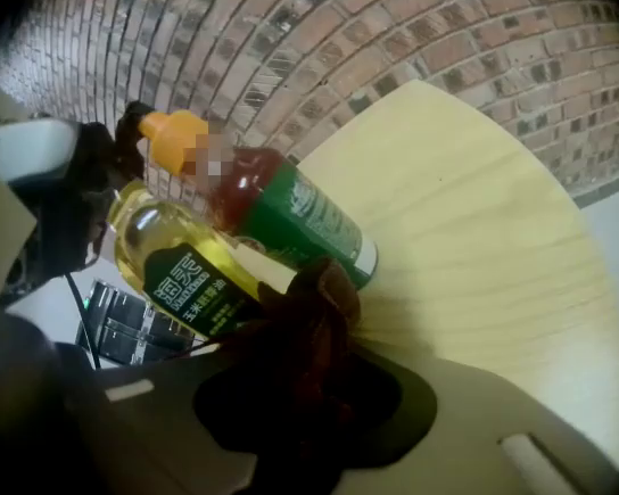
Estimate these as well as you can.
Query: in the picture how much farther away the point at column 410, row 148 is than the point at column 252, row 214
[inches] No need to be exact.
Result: 3 inches
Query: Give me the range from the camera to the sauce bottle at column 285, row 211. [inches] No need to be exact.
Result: 3 inches
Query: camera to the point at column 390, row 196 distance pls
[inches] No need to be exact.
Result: 6 inches
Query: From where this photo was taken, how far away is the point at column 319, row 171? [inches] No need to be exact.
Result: 13 inches
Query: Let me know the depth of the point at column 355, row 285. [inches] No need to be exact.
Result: 5 inches
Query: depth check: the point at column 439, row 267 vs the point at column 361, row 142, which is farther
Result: The point at column 361, row 142
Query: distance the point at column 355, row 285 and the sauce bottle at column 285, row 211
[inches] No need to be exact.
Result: 3 inches
